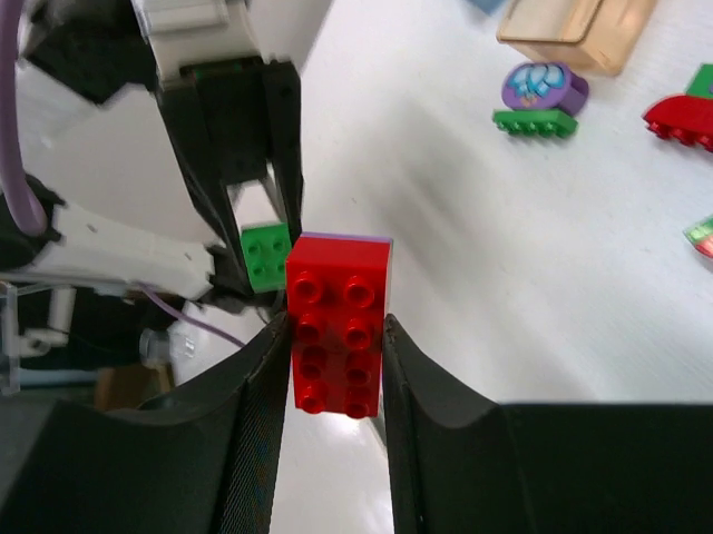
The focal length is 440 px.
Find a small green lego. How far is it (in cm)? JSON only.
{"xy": [265, 244], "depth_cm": 28.3}
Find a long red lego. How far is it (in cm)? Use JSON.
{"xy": [338, 275], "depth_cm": 13.3}
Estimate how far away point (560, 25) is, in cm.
31.0
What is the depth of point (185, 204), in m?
0.909
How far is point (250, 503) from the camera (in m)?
0.087
